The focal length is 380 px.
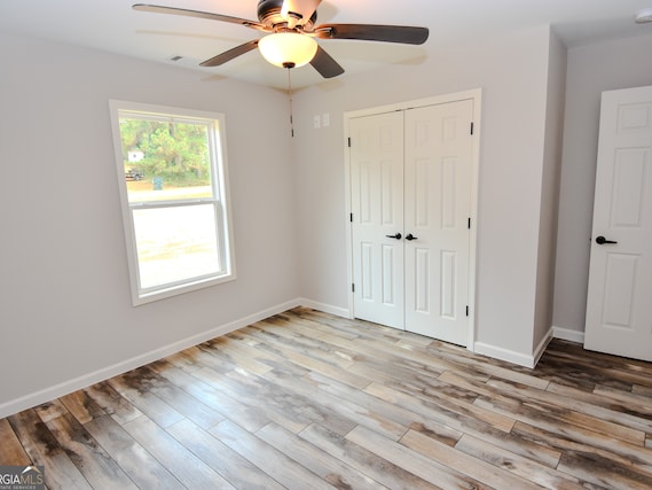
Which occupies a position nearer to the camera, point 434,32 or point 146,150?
point 434,32

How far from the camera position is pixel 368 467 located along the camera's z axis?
2.00 metres

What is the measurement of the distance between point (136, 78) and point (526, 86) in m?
2.97

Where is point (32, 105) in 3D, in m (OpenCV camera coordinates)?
(-1.95, -0.93, 2.60)

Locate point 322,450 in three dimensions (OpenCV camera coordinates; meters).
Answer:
(-0.02, 1.16, 2.15)

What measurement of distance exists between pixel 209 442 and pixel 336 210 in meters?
2.51

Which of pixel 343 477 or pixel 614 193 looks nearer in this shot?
pixel 343 477

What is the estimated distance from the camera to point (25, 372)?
8.81 feet

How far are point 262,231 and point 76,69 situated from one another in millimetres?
2083

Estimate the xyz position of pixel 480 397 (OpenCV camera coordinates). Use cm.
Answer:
(106, 105, 257)

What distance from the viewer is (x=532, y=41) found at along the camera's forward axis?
2.64 metres

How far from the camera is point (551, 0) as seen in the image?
218 centimetres

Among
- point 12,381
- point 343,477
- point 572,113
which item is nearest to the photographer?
point 343,477

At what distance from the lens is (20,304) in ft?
8.64

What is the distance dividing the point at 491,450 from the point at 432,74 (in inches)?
110

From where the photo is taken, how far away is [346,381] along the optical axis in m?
2.86

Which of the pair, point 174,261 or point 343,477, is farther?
point 174,261

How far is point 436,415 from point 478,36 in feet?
8.75

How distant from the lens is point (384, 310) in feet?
12.7

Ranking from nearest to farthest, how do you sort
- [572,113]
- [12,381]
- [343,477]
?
[343,477], [12,381], [572,113]

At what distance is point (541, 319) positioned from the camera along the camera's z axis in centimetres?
312

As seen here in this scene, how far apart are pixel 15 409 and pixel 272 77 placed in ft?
10.8

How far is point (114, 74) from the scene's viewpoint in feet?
9.60
